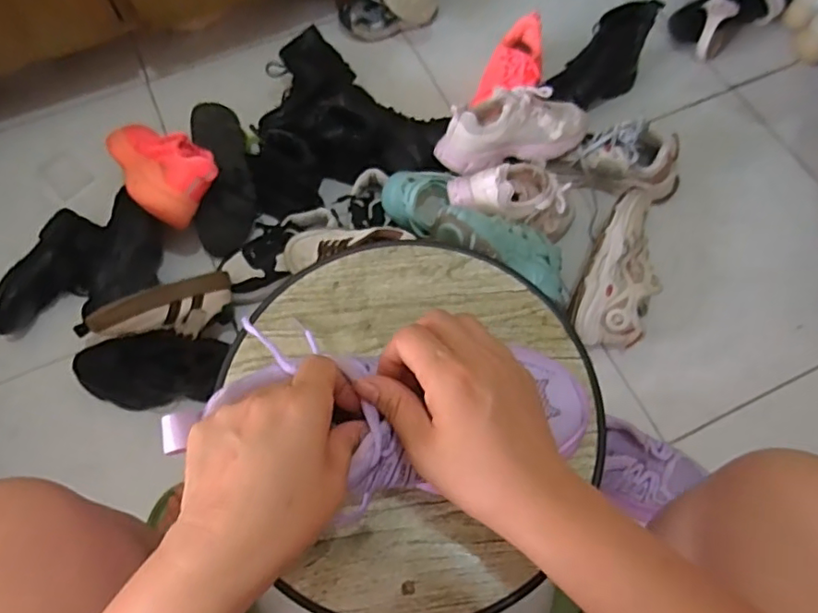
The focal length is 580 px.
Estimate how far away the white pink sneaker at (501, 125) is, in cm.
87.6
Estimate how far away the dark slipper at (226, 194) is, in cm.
92.0
